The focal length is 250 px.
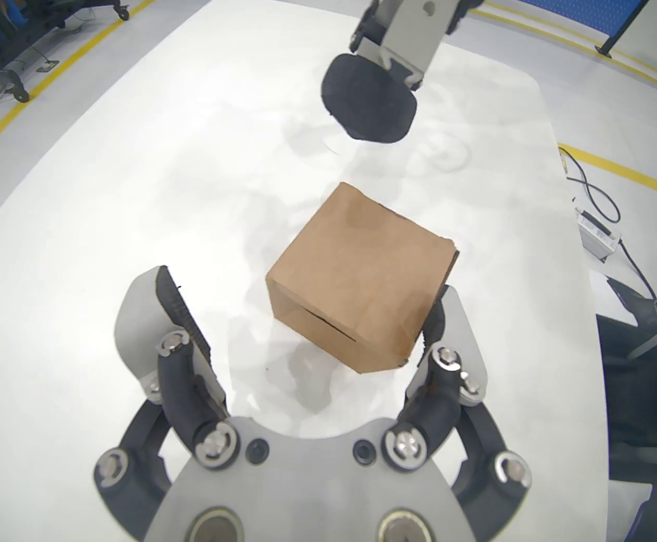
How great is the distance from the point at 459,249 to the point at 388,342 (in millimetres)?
177

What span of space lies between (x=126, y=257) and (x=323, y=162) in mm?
212

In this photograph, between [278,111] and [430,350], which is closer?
[430,350]

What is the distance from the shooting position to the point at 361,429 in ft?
0.200

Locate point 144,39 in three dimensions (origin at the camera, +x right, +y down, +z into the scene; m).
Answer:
(-1.163, -1.480, 1.410)

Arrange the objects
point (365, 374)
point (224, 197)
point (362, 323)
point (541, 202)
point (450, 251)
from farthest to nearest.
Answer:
point (541, 202) → point (224, 197) → point (365, 374) → point (450, 251) → point (362, 323)

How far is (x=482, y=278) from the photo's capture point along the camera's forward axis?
0.241 metres

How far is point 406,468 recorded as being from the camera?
0.172ft

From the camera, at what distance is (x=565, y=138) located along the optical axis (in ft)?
4.485

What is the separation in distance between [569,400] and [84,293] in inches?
16.14

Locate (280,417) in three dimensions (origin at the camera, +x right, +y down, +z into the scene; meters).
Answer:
(-0.033, 0.102, 0.167)

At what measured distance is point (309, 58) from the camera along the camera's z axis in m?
0.354

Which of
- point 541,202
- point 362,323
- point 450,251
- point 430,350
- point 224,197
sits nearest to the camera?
point 430,350

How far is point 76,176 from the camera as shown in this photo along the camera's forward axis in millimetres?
224

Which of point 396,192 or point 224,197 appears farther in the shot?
point 396,192

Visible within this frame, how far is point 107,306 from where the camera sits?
18.0 centimetres

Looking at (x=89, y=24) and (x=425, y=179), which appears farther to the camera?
(x=89, y=24)

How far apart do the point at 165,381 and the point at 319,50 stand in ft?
1.554

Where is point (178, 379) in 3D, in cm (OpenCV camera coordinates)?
(-4.5, 3.3, 7.0)

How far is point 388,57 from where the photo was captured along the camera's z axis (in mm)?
106

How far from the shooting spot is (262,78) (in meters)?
0.321

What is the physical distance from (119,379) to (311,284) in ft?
0.525

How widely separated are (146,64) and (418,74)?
0.403 metres
